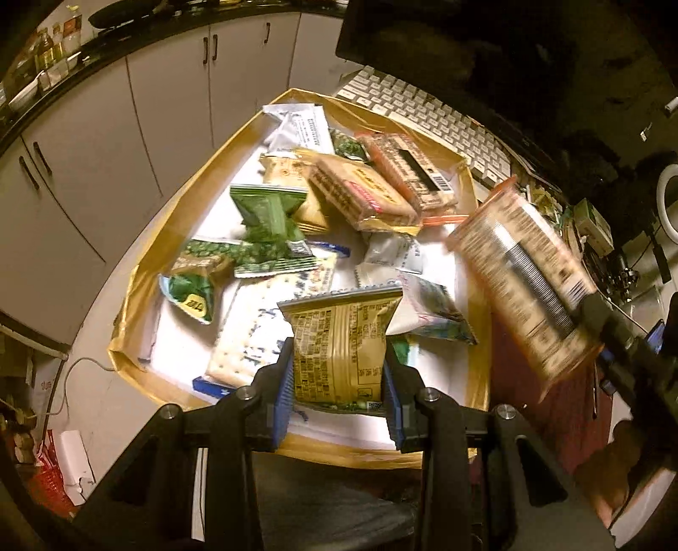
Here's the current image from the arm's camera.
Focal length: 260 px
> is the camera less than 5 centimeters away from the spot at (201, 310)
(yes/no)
No
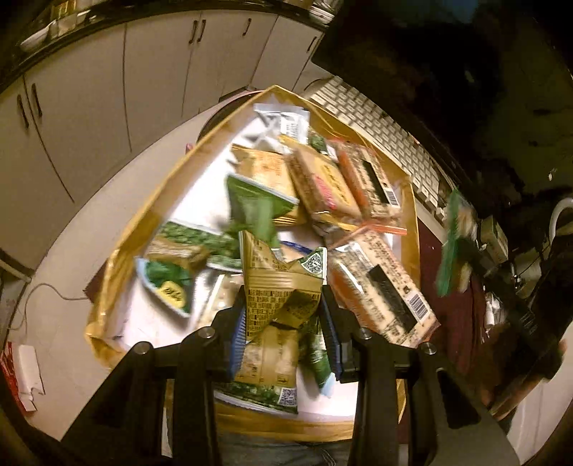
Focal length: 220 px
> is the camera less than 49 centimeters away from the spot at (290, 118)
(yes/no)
Yes
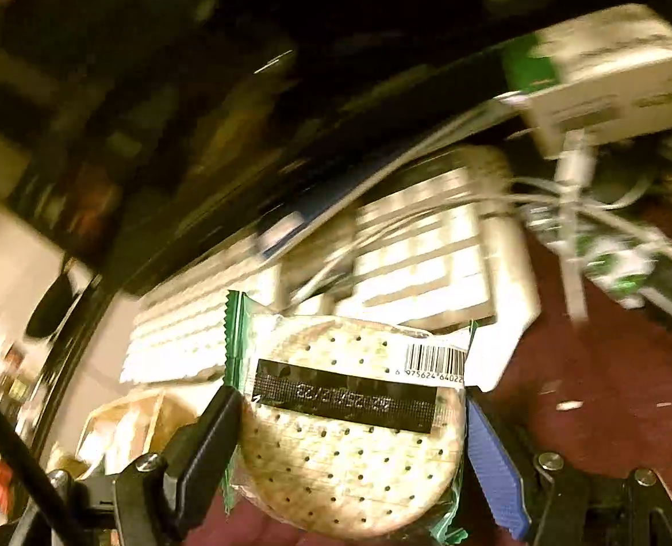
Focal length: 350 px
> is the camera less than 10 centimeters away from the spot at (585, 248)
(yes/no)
No
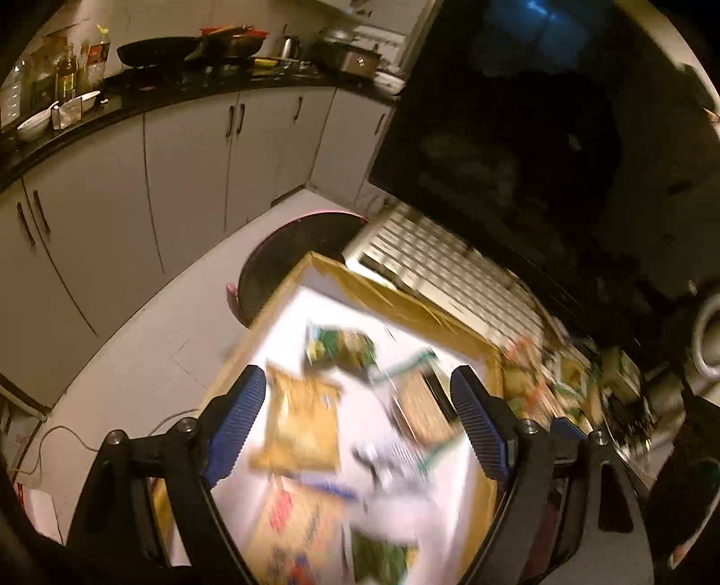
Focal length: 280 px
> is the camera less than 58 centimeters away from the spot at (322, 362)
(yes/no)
Yes
